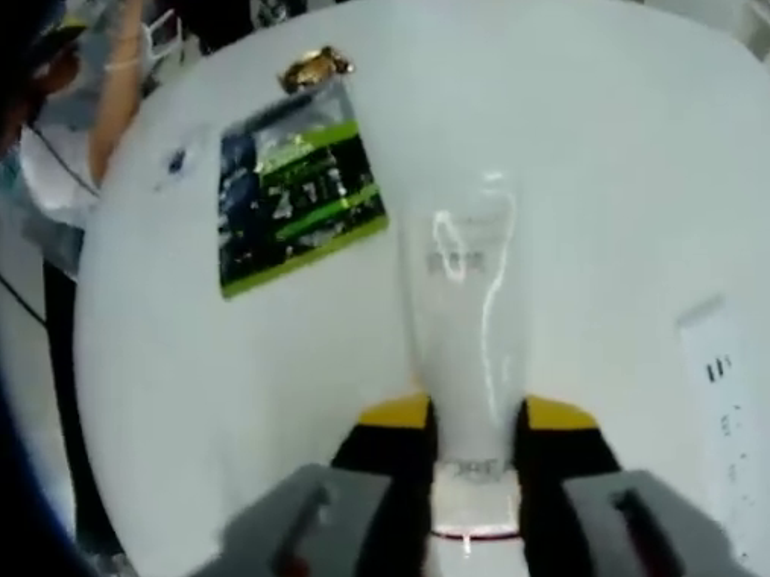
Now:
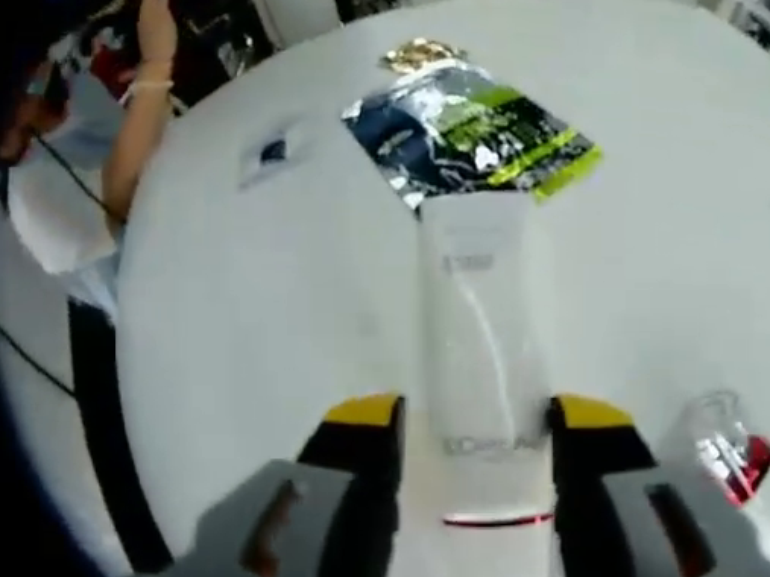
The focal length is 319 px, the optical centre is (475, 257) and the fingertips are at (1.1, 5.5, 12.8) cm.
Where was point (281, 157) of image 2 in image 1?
[179, 168]
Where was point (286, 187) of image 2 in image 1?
[173, 199]
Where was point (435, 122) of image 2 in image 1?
[266, 160]
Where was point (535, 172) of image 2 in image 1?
[315, 232]
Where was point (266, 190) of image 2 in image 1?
[164, 198]
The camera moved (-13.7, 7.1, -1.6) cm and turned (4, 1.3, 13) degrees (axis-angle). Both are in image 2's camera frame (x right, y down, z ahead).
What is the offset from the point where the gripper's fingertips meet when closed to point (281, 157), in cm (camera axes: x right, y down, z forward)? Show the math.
In image 1: (179, 168)
Lens distortion: too large to triangulate
Depth by eye ≈ 19.8 cm
Right of the camera ≈ -14.5 cm
Down from the camera ≈ -7.5 cm
Offset = (right, down, depth) - fingertips = (-14.5, -7.5, 19.8) - (1.1, 5.5, 12.8) = (-15.6, -13.0, 7.0) cm
Between the fingers? no
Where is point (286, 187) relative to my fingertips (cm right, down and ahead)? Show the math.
In image 1: (173, 199)
Lens distortion: too large to triangulate
Depth by eye ≈ 18.5 cm
Right of the camera ≈ -12.8 cm
Down from the camera ≈ -4.7 cm
Offset = (right, down, depth) - fingertips = (-12.8, -4.7, 18.5) - (1.1, 5.5, 12.8) = (-13.9, -10.2, 5.7) cm
Between the fingers? no
